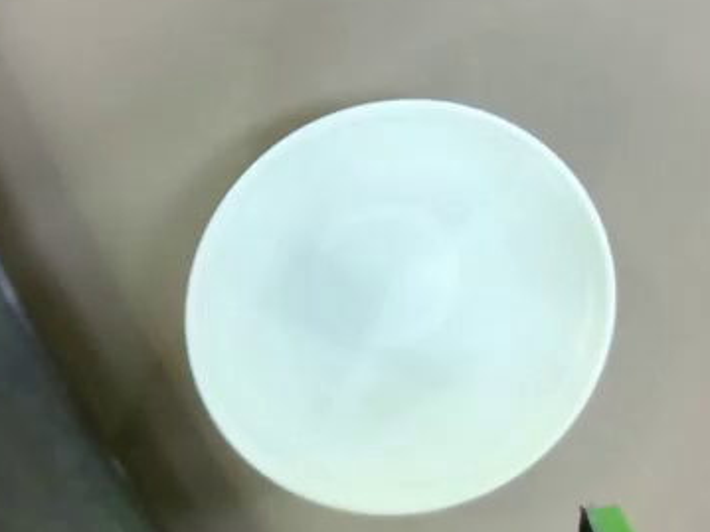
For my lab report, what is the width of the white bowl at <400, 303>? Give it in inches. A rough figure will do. About 4 in across.
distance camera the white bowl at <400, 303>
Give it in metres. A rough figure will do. Approximately 0.19 m.
